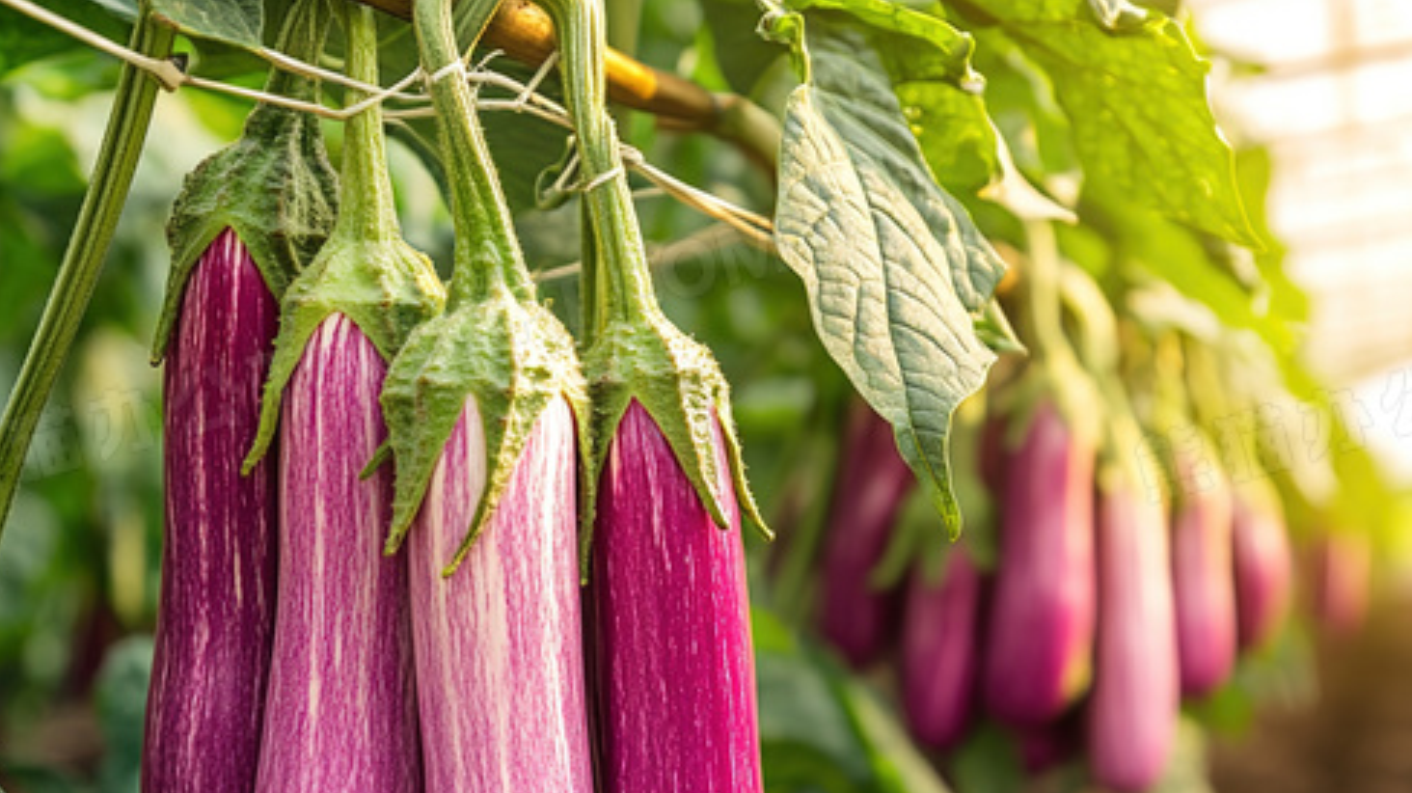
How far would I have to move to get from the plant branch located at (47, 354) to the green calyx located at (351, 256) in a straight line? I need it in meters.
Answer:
0.101 m
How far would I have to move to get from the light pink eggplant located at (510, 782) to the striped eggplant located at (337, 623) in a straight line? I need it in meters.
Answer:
0.059 m
